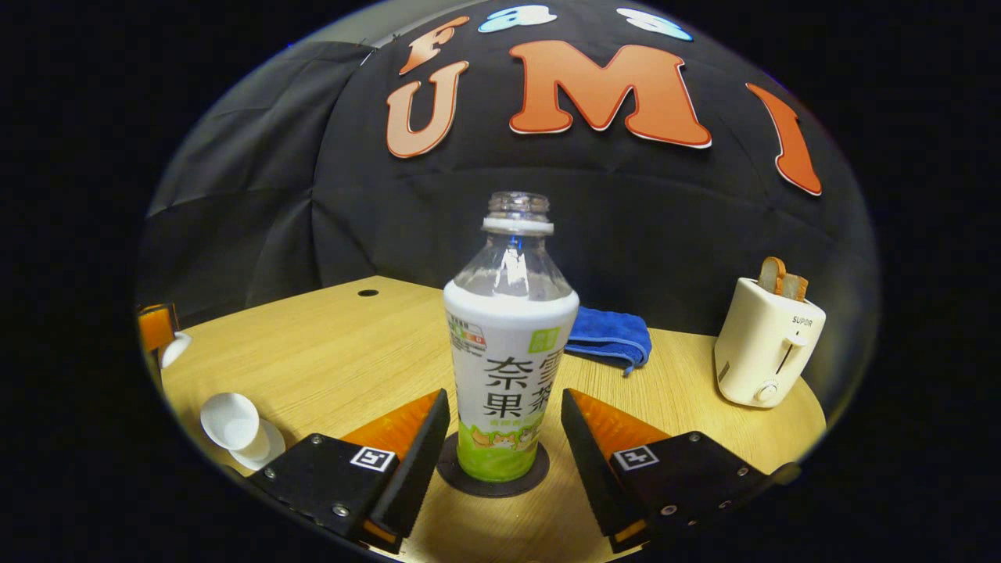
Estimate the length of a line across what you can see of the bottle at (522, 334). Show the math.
Real size ≈ 4.9 cm
Edge pixels: (451, 341), (569, 331)
Size in pixels = √((569 − 451)² + (341 − 331)²) = 118 px
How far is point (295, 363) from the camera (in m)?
0.259
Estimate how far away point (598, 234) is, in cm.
41.2
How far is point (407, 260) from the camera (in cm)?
62.7
